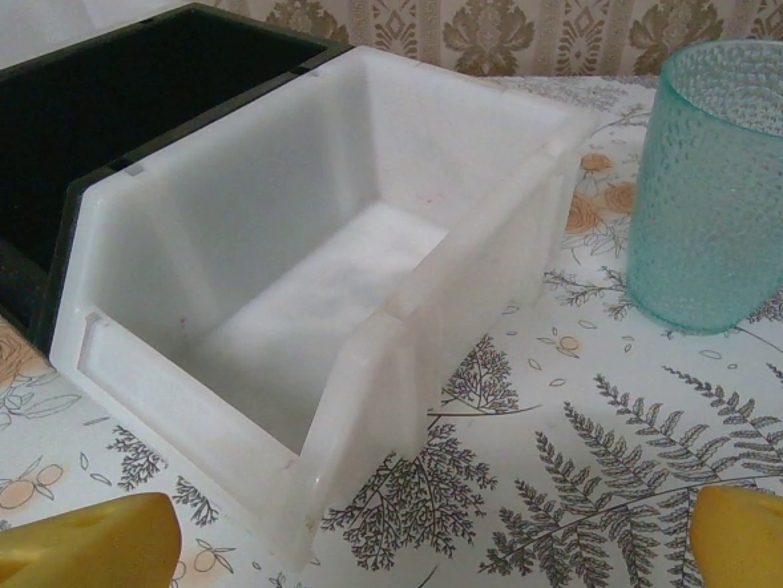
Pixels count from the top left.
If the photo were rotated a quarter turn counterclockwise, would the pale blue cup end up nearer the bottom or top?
top
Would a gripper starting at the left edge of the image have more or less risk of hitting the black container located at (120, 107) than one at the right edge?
more
